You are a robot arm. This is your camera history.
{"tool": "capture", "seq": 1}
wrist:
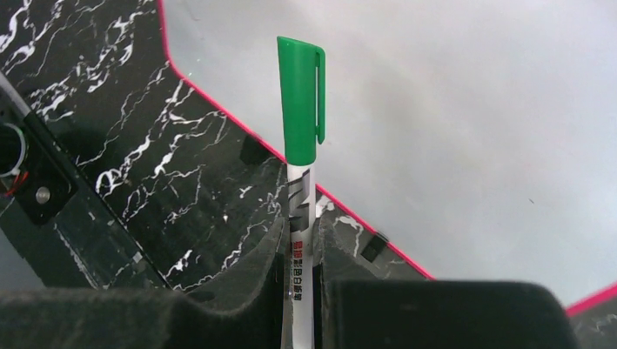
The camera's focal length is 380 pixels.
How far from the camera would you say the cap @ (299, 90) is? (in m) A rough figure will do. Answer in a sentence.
That's 0.12 m.
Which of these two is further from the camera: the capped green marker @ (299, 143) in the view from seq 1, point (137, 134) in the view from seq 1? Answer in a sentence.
My answer is point (137, 134) in the view from seq 1.
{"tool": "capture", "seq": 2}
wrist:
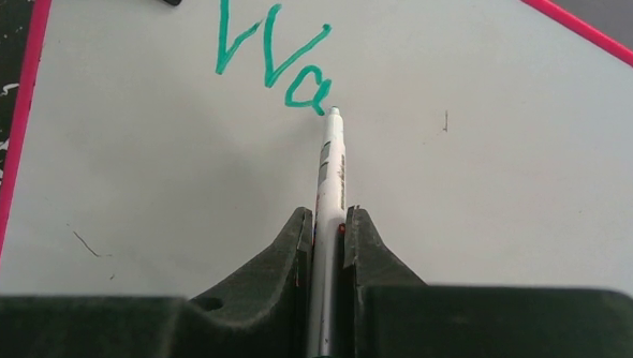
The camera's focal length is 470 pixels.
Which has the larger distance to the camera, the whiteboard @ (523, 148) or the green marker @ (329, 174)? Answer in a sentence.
The whiteboard is further.
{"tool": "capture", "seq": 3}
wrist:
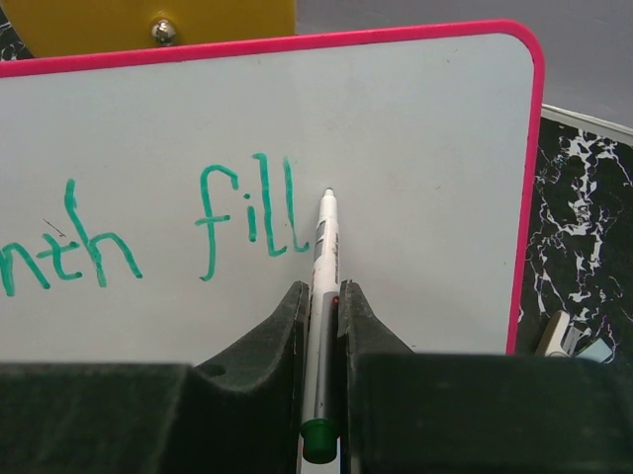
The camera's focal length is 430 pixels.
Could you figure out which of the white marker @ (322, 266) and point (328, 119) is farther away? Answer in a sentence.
Point (328, 119) is the more distant one.
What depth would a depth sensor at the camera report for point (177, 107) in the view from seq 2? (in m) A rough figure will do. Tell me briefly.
Maybe 0.22 m.
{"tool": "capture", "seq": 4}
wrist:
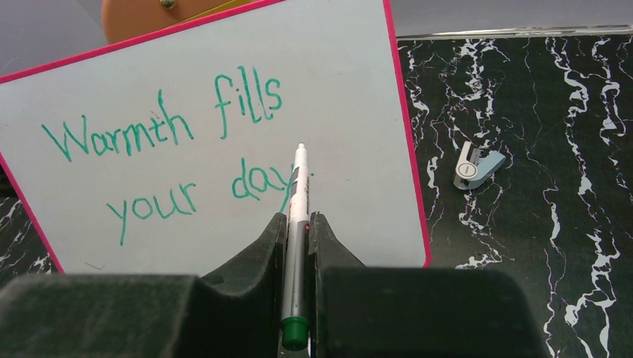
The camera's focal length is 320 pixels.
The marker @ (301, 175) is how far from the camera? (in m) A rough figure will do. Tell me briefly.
0.17 m, roughly.
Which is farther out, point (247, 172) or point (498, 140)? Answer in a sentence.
My answer is point (498, 140).
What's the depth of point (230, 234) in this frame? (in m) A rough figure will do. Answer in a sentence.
The depth is 0.34 m.
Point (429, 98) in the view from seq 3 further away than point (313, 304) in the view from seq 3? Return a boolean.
True
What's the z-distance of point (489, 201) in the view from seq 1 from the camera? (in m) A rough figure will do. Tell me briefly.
About 0.23 m.
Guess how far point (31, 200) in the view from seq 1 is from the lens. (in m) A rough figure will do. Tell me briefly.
Approximately 0.46 m.
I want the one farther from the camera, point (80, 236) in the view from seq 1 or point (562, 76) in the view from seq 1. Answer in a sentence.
Point (80, 236) in the view from seq 1 is farther.
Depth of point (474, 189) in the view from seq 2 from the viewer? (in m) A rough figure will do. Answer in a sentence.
It's roughly 0.25 m from the lens.
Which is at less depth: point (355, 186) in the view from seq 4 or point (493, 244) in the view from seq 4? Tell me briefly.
Point (355, 186) in the view from seq 4, I think.
